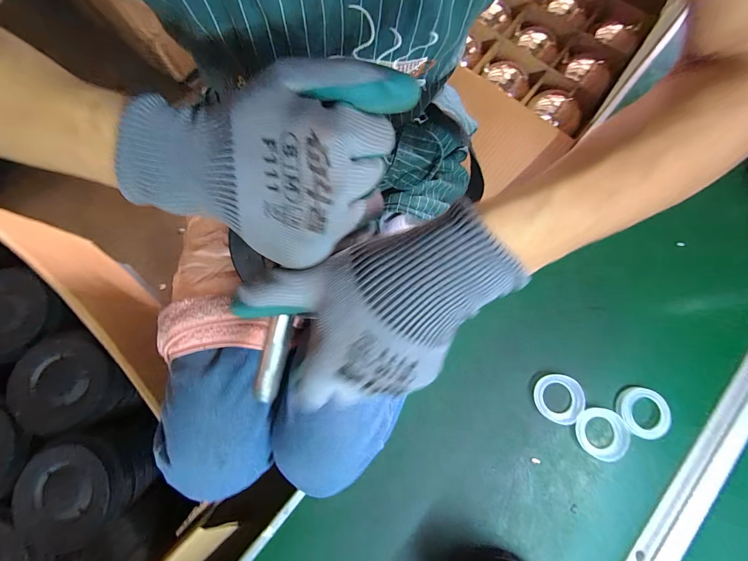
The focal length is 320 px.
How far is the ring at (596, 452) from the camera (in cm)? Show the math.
Opposite edges: (575, 435), (630, 435)
Physical span ≈ 6.7 cm
Span in the image = 630 - 575 = 55 px
Distance = focal length · physical span / span in the image = 320 · 6.7 / 55 = 39.0 cm
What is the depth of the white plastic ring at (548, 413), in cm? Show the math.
Opposite edges: (533, 399), (586, 399)
Physical span ≈ 6.6 cm
Span in the image = 586 - 533 = 53 px
Distance = focal length · physical span / span in the image = 320 · 6.6 / 53 = 39.8 cm
